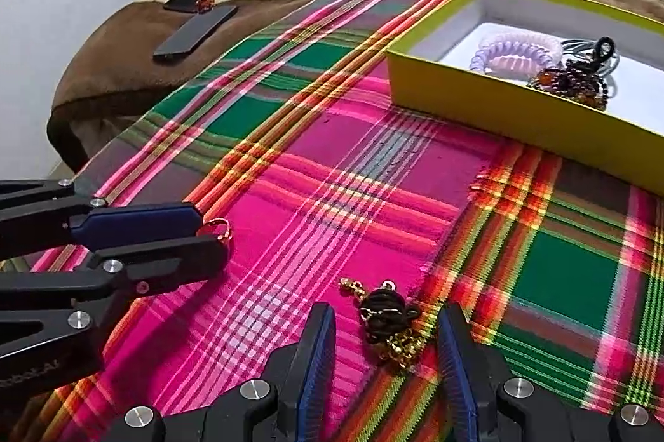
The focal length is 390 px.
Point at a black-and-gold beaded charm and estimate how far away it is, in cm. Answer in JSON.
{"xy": [387, 316], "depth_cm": 12.0}
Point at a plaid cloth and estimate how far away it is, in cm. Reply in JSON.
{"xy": [609, 296], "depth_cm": 12.6}
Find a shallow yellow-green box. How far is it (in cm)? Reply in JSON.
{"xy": [638, 141], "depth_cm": 14.0}
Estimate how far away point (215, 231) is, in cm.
16.8
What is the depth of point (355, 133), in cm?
20.0
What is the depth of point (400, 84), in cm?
19.9
